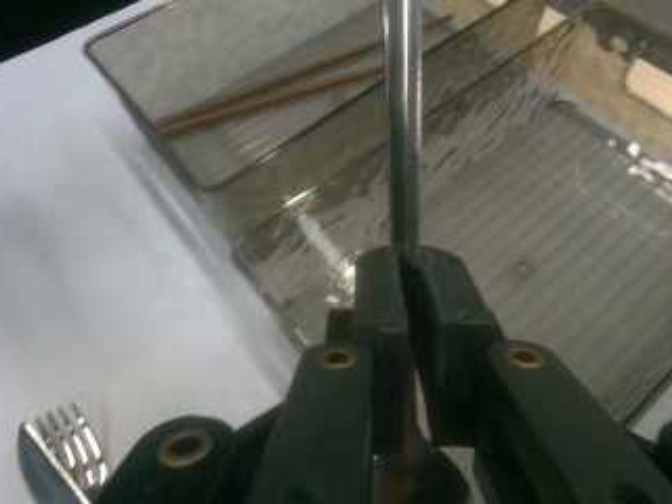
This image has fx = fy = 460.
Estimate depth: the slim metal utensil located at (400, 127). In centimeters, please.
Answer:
8.5
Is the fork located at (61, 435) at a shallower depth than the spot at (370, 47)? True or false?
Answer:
True.
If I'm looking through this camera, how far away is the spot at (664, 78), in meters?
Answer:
0.255
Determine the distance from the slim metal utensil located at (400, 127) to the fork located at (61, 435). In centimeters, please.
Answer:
25.4
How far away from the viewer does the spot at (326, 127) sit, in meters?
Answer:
0.234
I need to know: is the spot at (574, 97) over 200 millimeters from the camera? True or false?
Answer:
True.
